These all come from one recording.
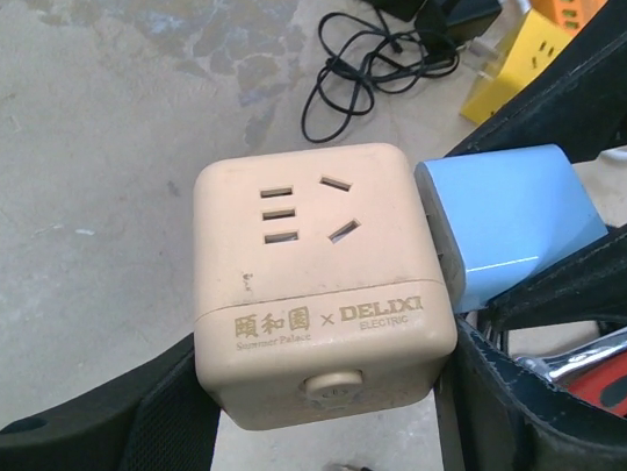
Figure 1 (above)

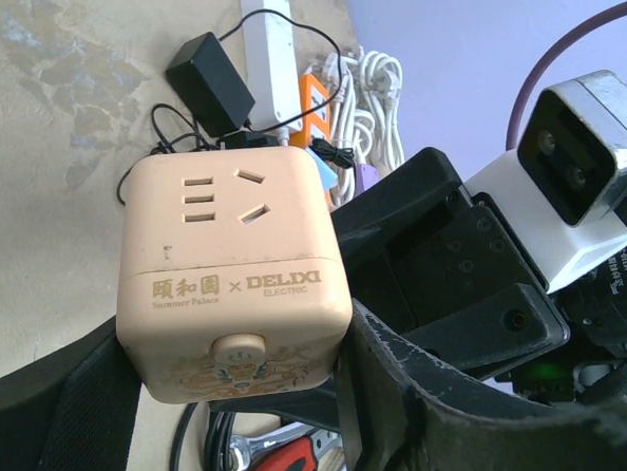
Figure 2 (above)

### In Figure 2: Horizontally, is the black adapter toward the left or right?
left

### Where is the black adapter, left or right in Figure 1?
right

